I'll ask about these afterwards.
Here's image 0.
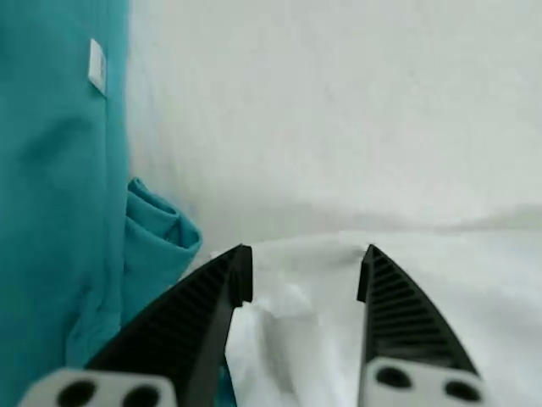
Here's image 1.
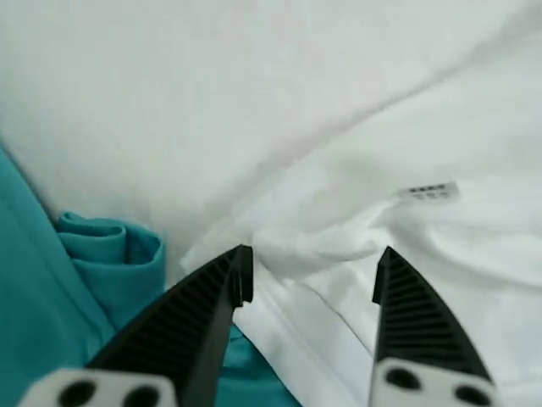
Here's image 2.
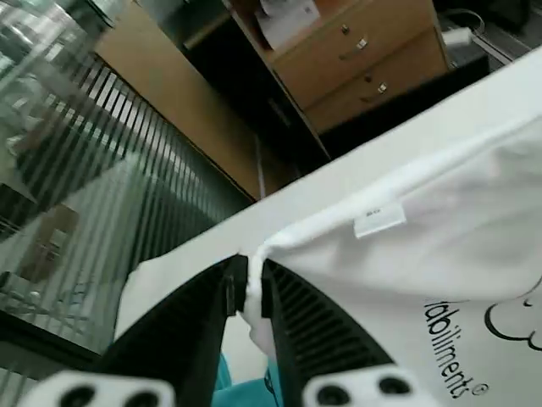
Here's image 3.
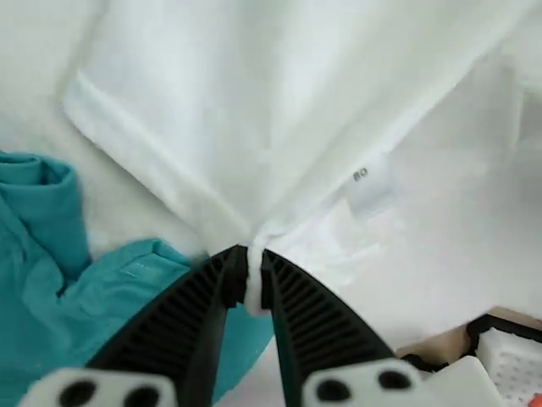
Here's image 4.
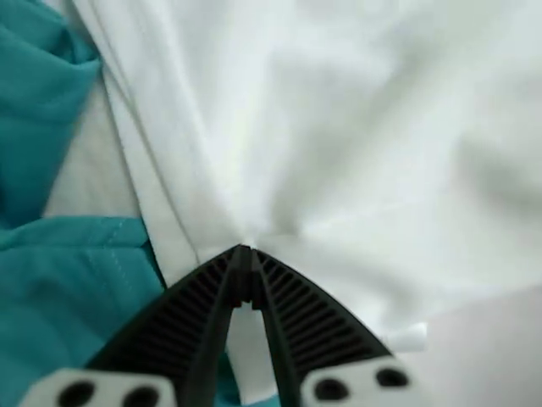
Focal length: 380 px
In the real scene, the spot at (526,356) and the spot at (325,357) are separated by 11.2 cm, point to point.
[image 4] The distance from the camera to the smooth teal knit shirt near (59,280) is 13.8 cm.
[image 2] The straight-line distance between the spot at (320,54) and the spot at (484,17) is 96.6 cm.
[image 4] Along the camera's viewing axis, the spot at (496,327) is 15.0 cm out.
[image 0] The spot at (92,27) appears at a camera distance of 13.8 cm.
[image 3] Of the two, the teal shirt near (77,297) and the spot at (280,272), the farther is the teal shirt near (77,297).
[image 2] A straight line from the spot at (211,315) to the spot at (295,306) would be 2.2 cm long.
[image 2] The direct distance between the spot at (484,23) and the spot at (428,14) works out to 62.8 cm.
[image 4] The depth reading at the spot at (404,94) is 13.6 cm.
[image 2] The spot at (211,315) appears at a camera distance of 9.9 cm.
